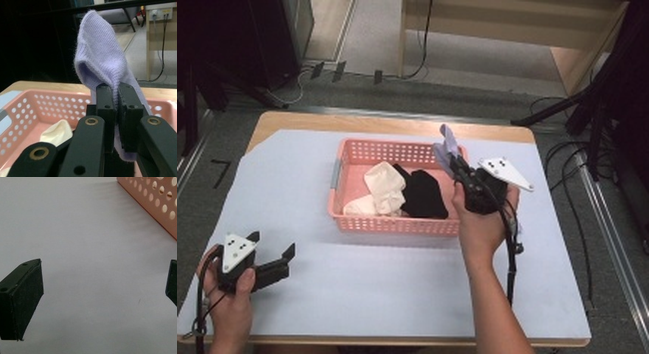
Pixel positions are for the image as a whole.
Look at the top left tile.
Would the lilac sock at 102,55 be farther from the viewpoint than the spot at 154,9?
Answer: no
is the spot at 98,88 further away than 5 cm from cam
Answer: yes
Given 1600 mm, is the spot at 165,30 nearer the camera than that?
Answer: yes
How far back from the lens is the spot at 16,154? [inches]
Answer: I'd estimate 12.2 in.
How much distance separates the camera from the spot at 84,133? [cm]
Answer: The spot at 84,133 sits about 6.3 cm away.
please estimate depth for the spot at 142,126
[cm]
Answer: Roughly 6.9 cm from the viewpoint.
